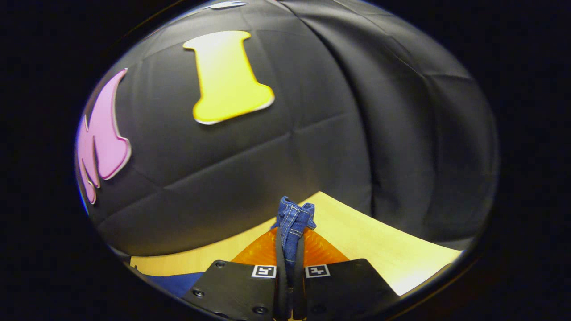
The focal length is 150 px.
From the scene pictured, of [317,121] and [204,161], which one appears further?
[317,121]

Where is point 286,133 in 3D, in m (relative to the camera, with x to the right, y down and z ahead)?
(0.000, -0.083, 0.336)

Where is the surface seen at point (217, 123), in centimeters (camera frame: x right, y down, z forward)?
(-14.1, -9.4, 25.6)

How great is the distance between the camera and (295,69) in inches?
11.96

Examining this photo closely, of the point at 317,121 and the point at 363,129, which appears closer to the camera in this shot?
the point at 317,121

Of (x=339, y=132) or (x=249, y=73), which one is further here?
(x=339, y=132)

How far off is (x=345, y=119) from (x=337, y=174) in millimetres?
221

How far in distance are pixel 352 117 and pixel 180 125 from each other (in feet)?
1.675

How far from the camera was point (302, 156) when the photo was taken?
38.1 cm

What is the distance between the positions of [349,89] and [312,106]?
0.707 ft

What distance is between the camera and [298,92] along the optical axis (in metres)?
0.324

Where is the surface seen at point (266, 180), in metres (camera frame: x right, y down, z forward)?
(-0.049, 0.047, 0.352)

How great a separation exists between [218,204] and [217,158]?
13.3cm

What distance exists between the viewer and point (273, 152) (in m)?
0.336

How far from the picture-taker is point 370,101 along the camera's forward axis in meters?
0.433

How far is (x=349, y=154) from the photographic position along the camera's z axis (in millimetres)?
488

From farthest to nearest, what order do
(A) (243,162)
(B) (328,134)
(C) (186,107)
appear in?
(B) (328,134), (A) (243,162), (C) (186,107)

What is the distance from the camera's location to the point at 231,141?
28.1cm

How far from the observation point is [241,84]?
25.3cm

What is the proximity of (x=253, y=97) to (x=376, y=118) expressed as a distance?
45.8 cm

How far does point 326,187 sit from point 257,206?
0.245 meters

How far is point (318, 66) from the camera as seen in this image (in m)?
0.333

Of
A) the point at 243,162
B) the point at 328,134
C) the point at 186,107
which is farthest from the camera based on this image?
the point at 328,134
